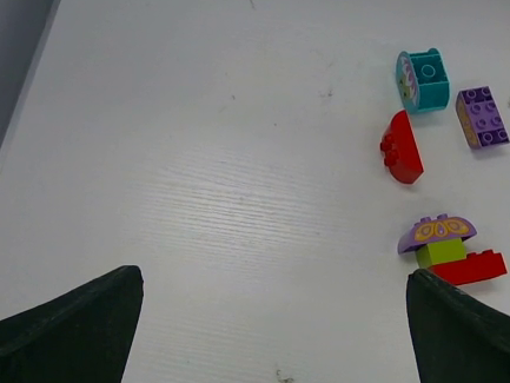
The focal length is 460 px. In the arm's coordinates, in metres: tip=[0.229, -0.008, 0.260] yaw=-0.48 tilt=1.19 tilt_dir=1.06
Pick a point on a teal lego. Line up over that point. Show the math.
Teal lego: at (423, 79)
Where the gripper would land: (256, 334)
Error right in the picture: about 0.148 m
Error up in the picture: about 0.229 m
Picture right, in the arm's axes = (cos(yaw), sin(yaw)) = (cos(-0.48), sin(-0.48)) = (0.887, -0.462)
Picture up, in the arm's axes = (-sin(yaw), cos(yaw)) = (0.462, 0.887)
Move = error right * picture right + error up * picture up = 0.148 * (0.887, -0.462) + 0.229 * (0.462, 0.887) = (0.237, 0.135) m
Target = tip + move = (0.229, -0.008) + (0.237, 0.135) = (0.466, 0.127) m
Distance to move = sqrt(0.237^2 + 0.135^2) = 0.273 m
Lined up already (within 0.02 m)? 0.273 >= 0.02, so no
